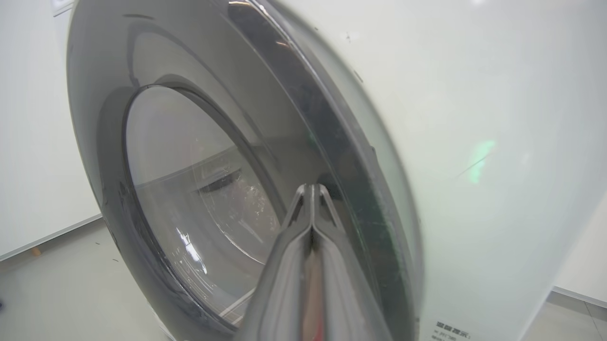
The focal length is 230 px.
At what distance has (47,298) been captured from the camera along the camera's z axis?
69.5 cm

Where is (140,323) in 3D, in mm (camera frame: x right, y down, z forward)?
(-447, 367, 619)

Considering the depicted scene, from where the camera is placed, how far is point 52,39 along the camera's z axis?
64.4 centimetres

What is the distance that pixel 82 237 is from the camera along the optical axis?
1016 millimetres

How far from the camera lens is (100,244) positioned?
97.3 centimetres

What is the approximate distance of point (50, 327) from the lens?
0.60m

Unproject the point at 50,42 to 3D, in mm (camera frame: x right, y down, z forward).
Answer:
(-763, -448, 641)

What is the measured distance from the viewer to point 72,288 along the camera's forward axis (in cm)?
73.6

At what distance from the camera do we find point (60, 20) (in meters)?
0.65

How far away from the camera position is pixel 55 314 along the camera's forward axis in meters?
0.64

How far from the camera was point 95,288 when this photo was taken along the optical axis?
735mm
